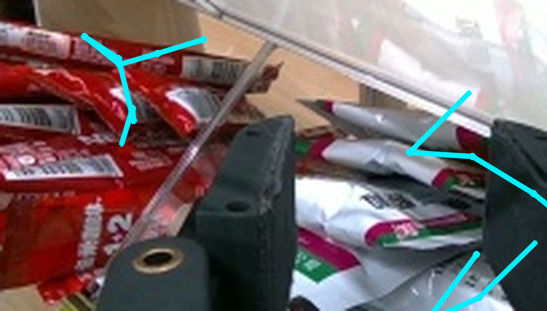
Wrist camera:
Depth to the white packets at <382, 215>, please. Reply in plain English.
The camera sees the white packets at <382, 215> at a depth of 5.3 inches.
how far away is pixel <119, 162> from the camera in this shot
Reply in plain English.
Relative to the camera, pixel <119, 162> sits at a depth of 7.1 inches.
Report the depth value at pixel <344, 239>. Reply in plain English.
Looking through the camera, pixel <344, 239> is about 5.5 inches away.
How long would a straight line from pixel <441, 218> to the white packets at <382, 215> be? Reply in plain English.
The distance separating pixel <441, 218> and the white packets at <382, 215> is roughly 0.7 inches.
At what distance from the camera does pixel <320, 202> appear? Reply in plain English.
The z-distance from the camera to pixel <320, 202> is 5.8 inches.
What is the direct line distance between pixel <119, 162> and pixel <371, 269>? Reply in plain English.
The vector from pixel <119, 162> to pixel <371, 269> has a length of 3.3 inches.
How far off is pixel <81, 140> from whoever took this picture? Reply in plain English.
The camera is separated from pixel <81, 140> by 7.8 inches.
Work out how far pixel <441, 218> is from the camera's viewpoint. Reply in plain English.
Relative to the camera, pixel <441, 218> sits at a depth of 5.6 inches.
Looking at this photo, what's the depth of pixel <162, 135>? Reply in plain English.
Judging by eye, pixel <162, 135> is 8.3 inches from the camera.
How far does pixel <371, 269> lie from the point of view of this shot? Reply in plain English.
From where the picture was taken, pixel <371, 269> is about 5.5 inches away.
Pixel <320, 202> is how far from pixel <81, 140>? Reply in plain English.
The real-world distance between pixel <81, 140> and pixel <320, 202> is approximately 3.6 inches.
